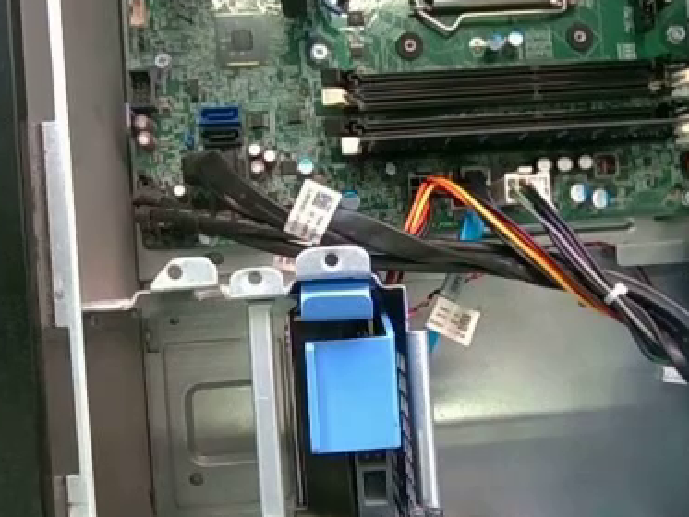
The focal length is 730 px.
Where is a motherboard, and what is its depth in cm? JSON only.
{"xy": [370, 6], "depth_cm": 31.4}
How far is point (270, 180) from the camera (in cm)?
31.0
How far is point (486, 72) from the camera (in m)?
0.310
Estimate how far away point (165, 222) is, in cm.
27.9
